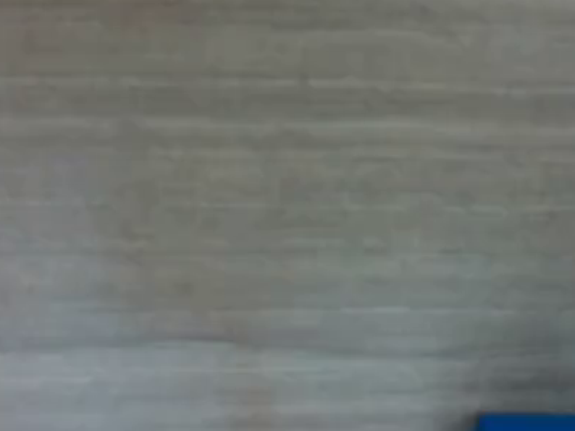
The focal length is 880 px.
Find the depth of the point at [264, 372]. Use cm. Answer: 14.6 cm
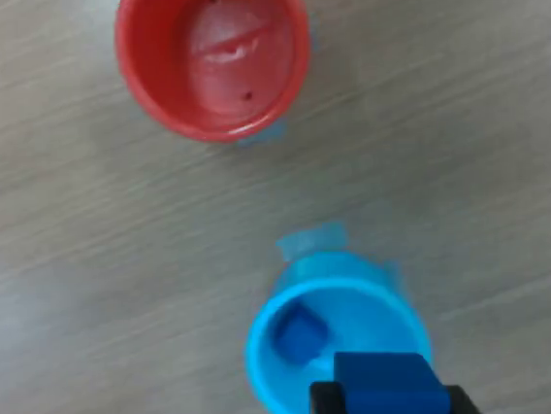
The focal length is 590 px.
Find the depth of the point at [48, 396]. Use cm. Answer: 43.1 cm
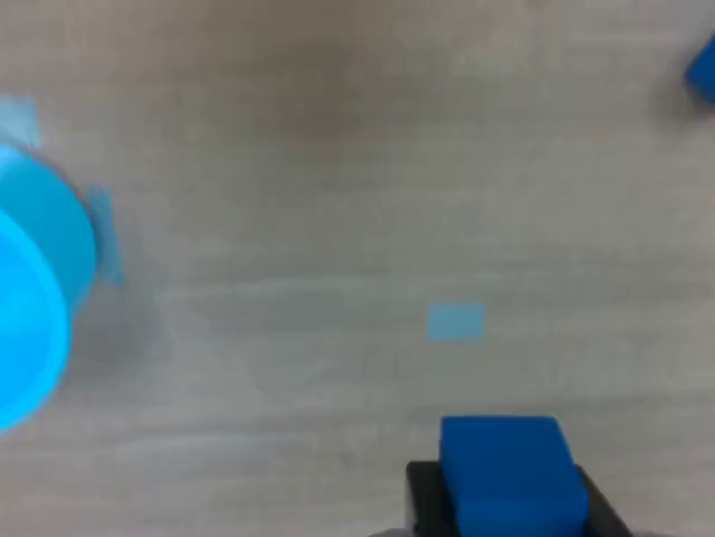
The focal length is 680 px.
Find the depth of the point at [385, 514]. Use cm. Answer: 37.6 cm
